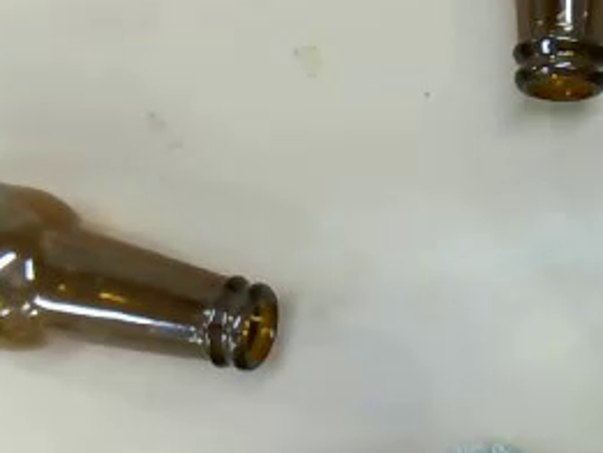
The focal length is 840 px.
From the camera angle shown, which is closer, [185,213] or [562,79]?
[562,79]

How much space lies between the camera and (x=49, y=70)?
0.32 m

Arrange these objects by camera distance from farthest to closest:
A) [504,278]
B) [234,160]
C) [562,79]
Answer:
[234,160] → [504,278] → [562,79]

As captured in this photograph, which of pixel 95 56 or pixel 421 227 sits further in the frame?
pixel 95 56

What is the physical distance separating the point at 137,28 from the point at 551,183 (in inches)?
6.38

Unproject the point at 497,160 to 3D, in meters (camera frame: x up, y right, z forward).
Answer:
(0.021, 0.060, 0.254)

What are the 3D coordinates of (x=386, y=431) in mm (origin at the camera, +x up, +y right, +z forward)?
(-63, 25, 251)

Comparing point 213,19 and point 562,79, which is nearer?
point 562,79

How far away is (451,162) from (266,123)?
65 millimetres

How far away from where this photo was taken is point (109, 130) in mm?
302

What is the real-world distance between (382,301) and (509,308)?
0.04 metres

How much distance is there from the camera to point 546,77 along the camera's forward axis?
0.22 m

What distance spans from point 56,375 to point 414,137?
152 millimetres

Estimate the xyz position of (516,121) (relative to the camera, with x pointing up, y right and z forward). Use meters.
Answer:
(0.033, 0.066, 0.254)

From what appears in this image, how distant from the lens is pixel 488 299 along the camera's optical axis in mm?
248

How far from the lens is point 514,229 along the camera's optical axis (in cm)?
24.8

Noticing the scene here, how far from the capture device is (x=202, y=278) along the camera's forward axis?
25.6cm

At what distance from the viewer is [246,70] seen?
288 mm

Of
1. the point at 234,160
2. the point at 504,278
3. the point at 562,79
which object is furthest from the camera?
the point at 234,160

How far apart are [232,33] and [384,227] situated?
9.1 cm

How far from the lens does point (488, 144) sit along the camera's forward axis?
256 mm

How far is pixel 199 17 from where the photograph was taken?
29.8 cm

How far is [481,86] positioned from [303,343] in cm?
9.9
